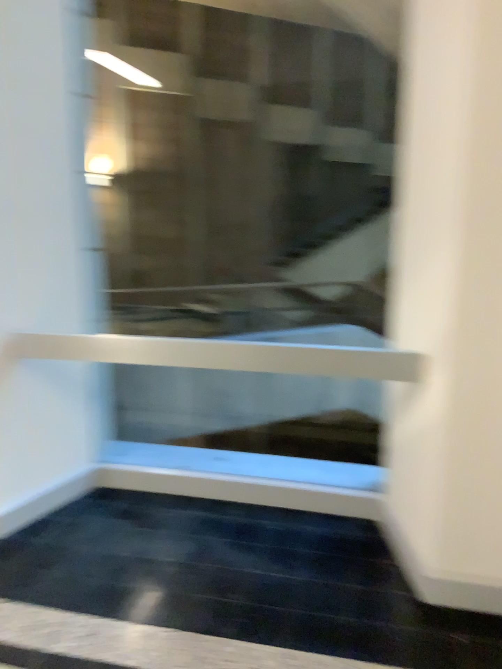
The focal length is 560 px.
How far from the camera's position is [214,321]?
4832mm

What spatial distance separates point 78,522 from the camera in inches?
108

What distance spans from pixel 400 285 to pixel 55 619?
6.29ft

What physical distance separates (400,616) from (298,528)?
2.25ft

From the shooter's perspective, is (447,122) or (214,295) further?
(214,295)

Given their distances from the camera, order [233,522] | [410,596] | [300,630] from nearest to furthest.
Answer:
[300,630] → [410,596] → [233,522]

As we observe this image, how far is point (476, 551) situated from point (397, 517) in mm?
345

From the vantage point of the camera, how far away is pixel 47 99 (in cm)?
265

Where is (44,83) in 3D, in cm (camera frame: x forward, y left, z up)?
(262, 98, 117)

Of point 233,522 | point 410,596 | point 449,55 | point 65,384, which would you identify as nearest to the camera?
point 449,55

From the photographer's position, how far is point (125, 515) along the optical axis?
111 inches

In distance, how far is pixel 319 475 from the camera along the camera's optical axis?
2.98 metres

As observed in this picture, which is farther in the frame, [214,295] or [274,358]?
[214,295]

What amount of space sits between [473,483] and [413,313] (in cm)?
70

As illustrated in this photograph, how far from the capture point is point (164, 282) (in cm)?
458

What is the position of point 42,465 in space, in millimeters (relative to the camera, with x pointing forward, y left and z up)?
(2834, 1067, -673)

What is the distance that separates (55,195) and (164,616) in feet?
6.50

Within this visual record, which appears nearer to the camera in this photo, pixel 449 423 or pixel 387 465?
pixel 449 423

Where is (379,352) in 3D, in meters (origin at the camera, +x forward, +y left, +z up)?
(2.31, -0.52, -0.08)

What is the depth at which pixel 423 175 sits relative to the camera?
215 cm

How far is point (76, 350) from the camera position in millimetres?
2566

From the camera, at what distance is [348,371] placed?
2.32 metres

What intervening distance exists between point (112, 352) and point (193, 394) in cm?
225
